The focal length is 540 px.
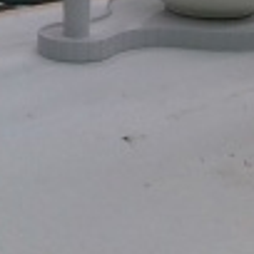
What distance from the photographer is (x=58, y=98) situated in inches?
13.13

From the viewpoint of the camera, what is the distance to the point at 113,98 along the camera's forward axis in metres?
0.340

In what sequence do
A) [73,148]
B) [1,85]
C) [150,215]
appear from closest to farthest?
[150,215], [73,148], [1,85]

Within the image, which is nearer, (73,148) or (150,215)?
(150,215)

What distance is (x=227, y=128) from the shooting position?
317 mm

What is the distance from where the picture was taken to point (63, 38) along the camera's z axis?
39.7 centimetres

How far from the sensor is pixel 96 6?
1.630ft

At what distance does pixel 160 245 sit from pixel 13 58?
8.61 inches

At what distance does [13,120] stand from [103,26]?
15.7 centimetres

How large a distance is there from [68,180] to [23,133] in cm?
5.1

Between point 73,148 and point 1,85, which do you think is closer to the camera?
point 73,148

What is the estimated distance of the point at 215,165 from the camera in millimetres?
278

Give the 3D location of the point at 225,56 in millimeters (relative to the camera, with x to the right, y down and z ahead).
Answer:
(71, -54, 428)

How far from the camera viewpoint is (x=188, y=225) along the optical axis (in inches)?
9.14

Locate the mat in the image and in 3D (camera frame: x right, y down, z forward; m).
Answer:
(8,190), at (-0.053, 0.029, 0.241)

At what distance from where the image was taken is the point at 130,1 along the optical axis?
20.33 inches

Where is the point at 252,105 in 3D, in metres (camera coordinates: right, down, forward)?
(0.072, -0.014, 0.345)

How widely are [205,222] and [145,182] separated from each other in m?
0.035
